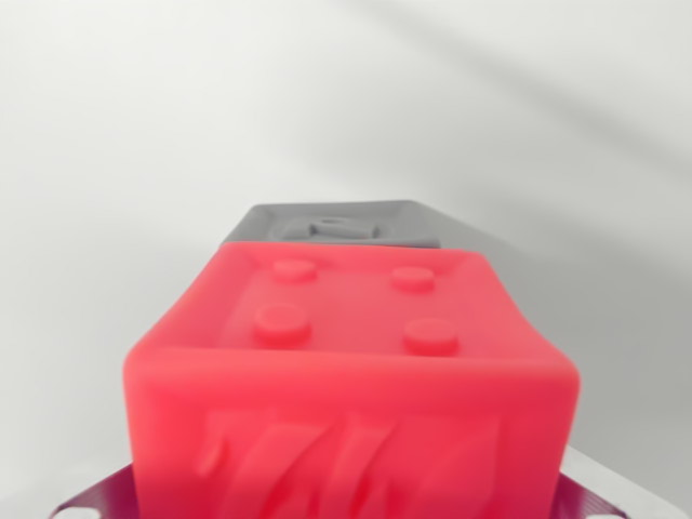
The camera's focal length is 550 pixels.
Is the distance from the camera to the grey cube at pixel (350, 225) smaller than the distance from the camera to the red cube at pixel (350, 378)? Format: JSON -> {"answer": false}
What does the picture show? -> A red block with raised dots on top sits close to the camera, with a grey block behind it on a pale surface.
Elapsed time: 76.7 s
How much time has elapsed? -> 76.7 s
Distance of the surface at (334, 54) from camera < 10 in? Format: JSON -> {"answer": true}
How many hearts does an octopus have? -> An octopus has three hearts.
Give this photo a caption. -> A red block in front of a grey one on a pale surface.
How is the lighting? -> Bright, with soft shadows
